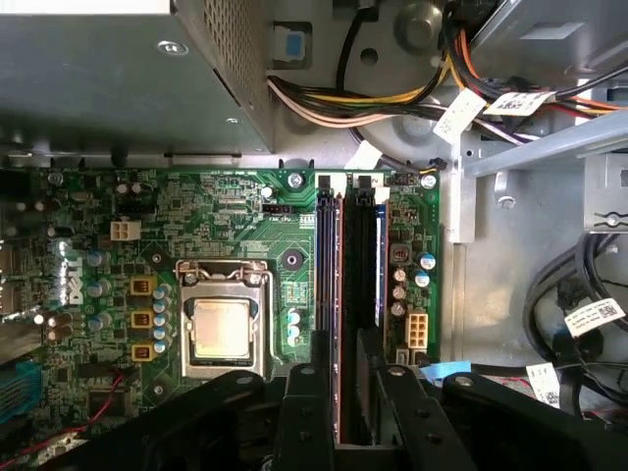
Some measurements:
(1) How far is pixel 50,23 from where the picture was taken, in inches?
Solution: ~2.8 in
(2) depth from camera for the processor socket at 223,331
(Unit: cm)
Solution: ~21.1 cm
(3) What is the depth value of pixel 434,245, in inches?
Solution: ~8.4 in
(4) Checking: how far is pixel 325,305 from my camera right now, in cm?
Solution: ~20.6 cm
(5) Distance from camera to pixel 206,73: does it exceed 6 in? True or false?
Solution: False
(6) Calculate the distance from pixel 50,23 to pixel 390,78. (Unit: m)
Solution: ~0.179 m
